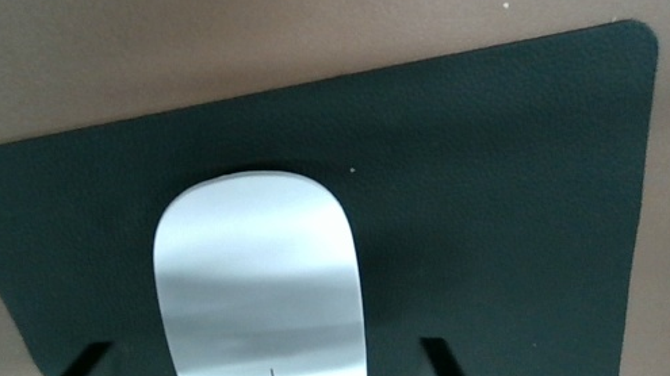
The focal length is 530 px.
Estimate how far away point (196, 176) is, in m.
0.154
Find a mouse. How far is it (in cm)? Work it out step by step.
Pixel: (255, 263)
Endpoints: (162, 323), (360, 294)
Span in the image = √((360 − 162)² + (323 − 294)²) = 200 px
Real span ≈ 5.9 cm
Depth = focal length × real span / span in the image = 530 × 5.9 / 200 = 15.6 cm
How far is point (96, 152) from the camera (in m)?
0.149
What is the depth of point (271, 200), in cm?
14.5
